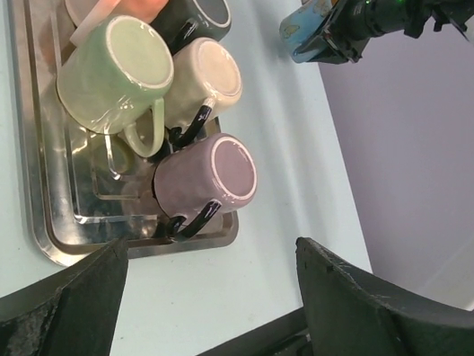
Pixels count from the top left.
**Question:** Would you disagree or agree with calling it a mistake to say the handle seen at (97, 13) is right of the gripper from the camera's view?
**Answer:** Agree

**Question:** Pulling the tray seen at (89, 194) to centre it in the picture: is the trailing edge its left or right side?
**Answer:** Left

